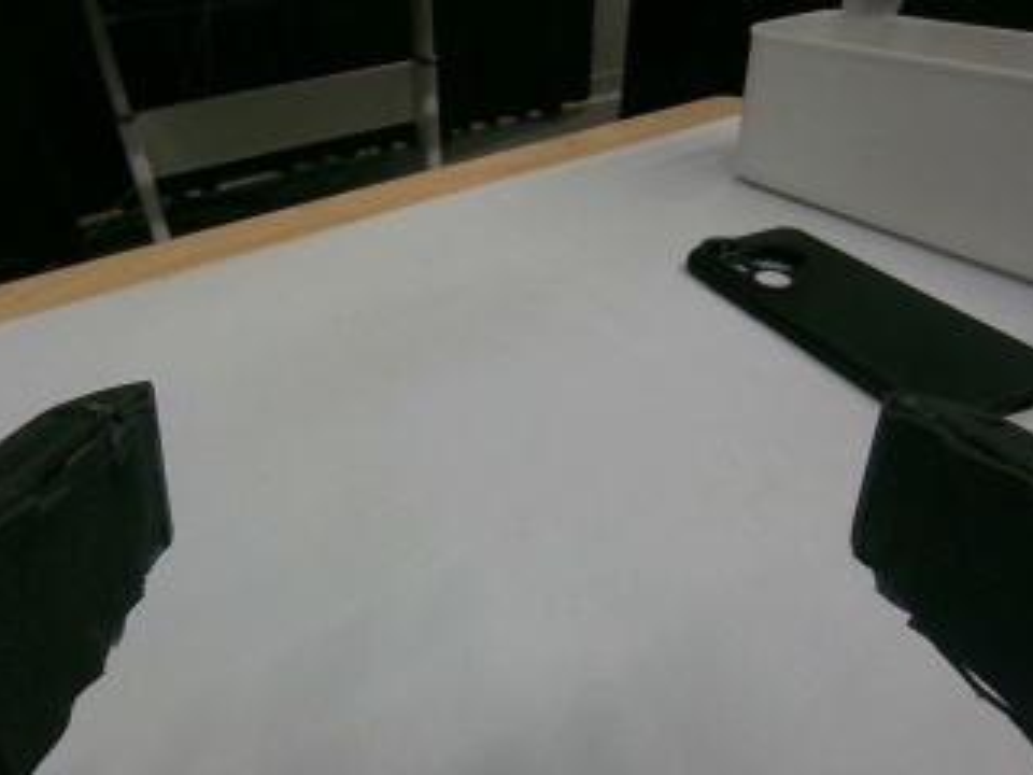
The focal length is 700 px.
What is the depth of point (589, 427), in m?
0.284
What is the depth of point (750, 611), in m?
0.213
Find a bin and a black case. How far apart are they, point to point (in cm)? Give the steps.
Bin: at (940, 134), depth ≈ 36.1 cm
Black case: at (873, 314), depth ≈ 32.4 cm
Offset in the image plane ≈ 11.4 cm
Depth offset = 36.1 - 32.4 = 3.7 cm
Straight-line distance = √(offset in the image plane² + depth offset²) = √(11.4² + 3.7²) = 12.0 cm
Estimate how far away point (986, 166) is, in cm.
35.0
